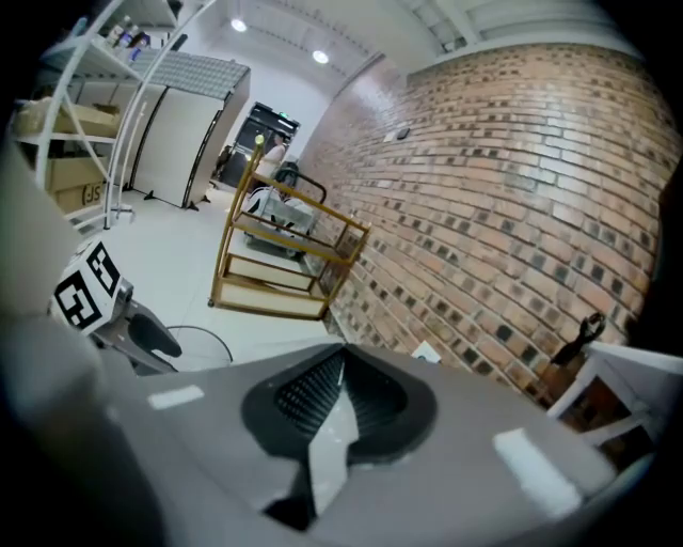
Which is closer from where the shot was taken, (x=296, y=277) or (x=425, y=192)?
(x=425, y=192)

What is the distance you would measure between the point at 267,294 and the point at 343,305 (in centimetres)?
43.7

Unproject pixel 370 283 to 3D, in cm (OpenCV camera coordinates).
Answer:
(14.2, 8.0, 82.4)

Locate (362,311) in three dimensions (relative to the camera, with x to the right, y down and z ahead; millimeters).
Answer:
(98, 224, 819)

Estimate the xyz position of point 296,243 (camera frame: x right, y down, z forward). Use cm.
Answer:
(-22.0, -11.7, 73.1)

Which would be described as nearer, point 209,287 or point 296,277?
point 209,287

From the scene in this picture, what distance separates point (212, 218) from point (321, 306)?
5.893 ft

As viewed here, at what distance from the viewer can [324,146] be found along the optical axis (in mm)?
2388

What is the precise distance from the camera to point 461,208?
52.5cm

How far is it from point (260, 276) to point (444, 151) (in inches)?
50.54

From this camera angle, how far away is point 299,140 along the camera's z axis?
4244 mm

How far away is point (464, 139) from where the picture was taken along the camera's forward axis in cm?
52.6

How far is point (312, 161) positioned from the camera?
2772 mm

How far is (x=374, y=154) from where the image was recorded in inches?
43.57

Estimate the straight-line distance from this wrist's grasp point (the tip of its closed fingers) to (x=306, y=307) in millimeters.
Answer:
869

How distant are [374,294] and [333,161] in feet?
5.880

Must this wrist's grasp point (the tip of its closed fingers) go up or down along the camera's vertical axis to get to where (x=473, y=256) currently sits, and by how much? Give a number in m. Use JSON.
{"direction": "up", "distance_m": 0.091}

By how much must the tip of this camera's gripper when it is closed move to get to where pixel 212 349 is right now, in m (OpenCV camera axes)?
(-0.342, 0.165, 0.229)

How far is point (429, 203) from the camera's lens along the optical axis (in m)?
0.648

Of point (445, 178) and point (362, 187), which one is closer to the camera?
point (445, 178)

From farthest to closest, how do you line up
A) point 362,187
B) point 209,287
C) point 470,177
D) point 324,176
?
point 324,176 → point 362,187 → point 209,287 → point 470,177

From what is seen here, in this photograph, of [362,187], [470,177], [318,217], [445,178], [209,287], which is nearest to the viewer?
[470,177]

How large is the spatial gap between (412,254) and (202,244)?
1.523m

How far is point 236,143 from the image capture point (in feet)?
12.206

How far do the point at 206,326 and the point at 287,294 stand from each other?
1.393 feet

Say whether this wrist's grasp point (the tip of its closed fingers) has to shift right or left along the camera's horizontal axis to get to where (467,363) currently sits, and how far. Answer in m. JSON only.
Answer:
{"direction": "right", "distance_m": 0.397}

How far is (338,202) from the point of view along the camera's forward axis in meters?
1.354
